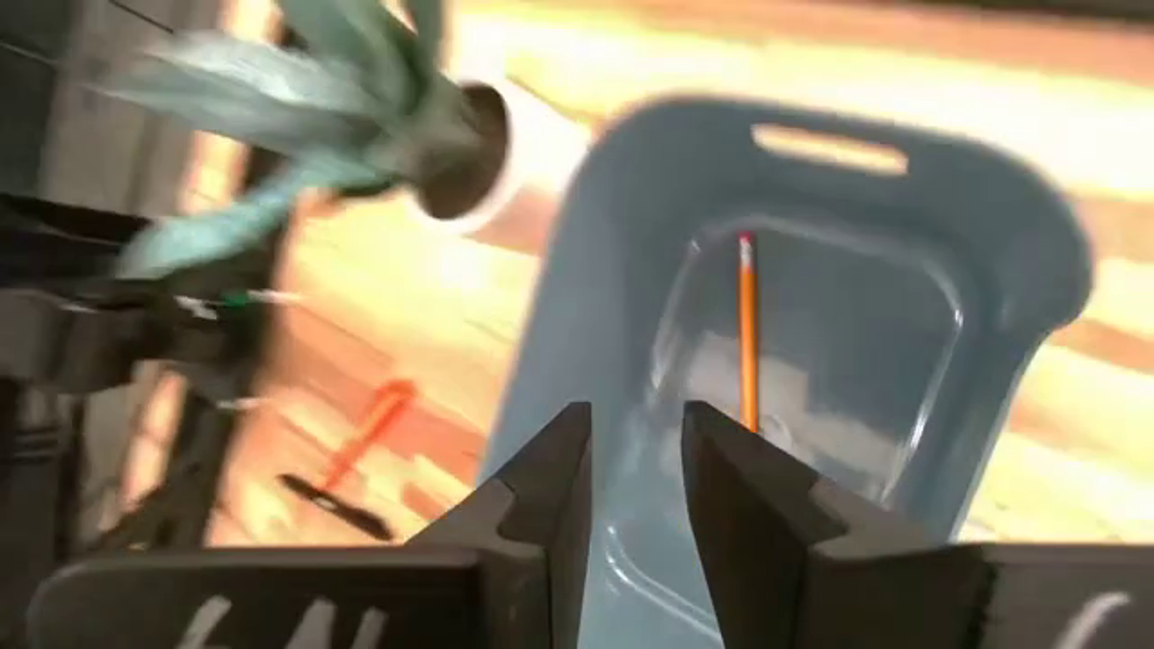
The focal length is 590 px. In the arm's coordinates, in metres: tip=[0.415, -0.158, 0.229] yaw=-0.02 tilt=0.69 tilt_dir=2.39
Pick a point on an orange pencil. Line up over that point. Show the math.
Orange pencil: pixel (749, 334)
Where the gripper would land: (843, 392)
Gap right in the picture ≈ -0.049 m
Gap up in the picture ≈ 0.032 m
Picture right, in the arm's axes = (cos(yaw), sin(yaw)) = (cos(-0.02), sin(-0.02)) = (1.000, -0.020)
Picture up, in the arm's axes = (-sin(yaw), cos(yaw)) = (0.020, 1.000)
Move = gap right × picture right + gap up × picture up = -0.049 × (1.000, -0.020) + 0.032 × (0.020, 1.000) = (-0.048, 0.033) m
New position = tip + move = (0.415, -0.158) + (-0.048, 0.033) = (0.367, -0.125) m
Length of the move = √((-0.048)² + 0.033²) = 0.058 m
Lined up already (within 0.02 m)? 0.058 ≥ 0.02, so no
